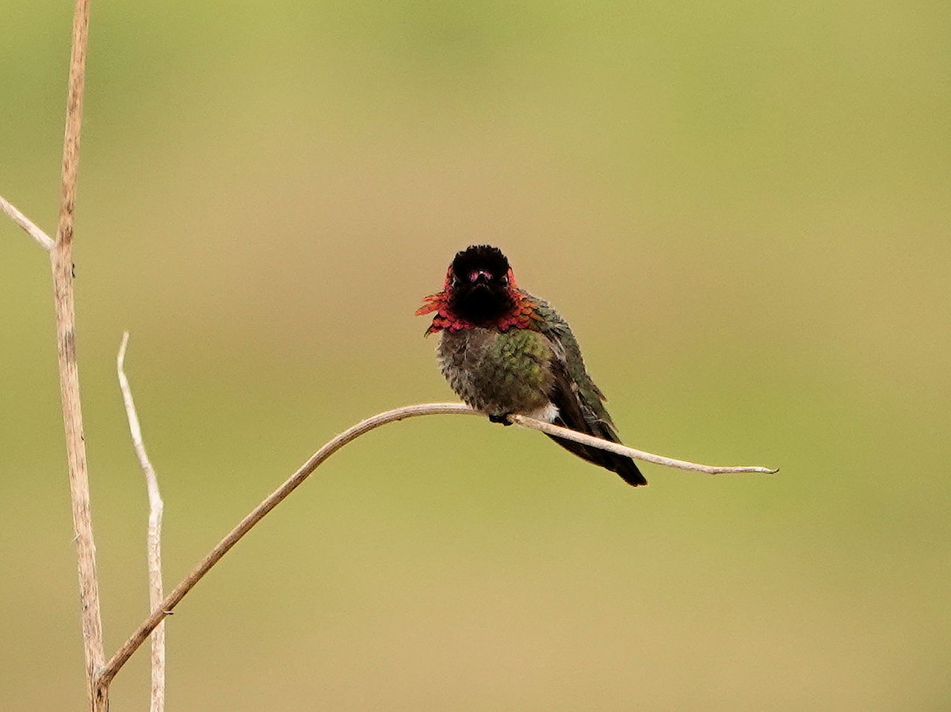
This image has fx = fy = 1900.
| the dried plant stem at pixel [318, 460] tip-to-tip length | 0.185 m |
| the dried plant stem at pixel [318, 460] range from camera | 0.502 m |
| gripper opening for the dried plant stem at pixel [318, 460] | 0.003 m |
